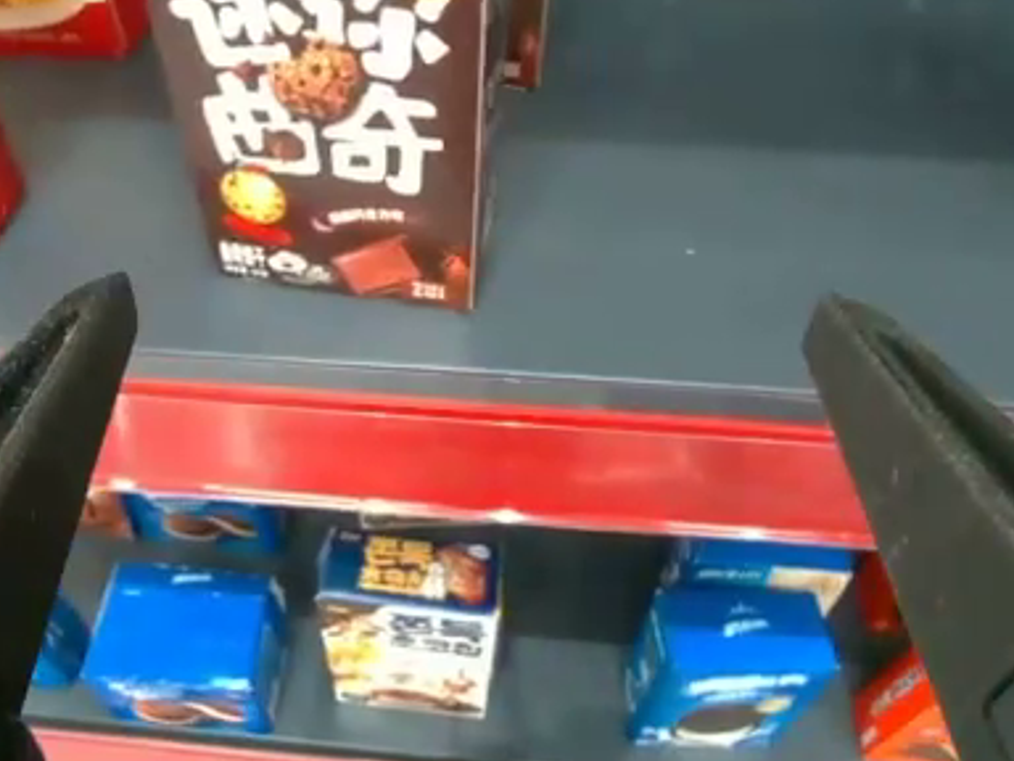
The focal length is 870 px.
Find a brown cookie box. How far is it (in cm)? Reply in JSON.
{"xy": [336, 75], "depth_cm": 21.7}
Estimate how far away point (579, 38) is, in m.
0.38
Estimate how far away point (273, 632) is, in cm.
55.0
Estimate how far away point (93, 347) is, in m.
0.11
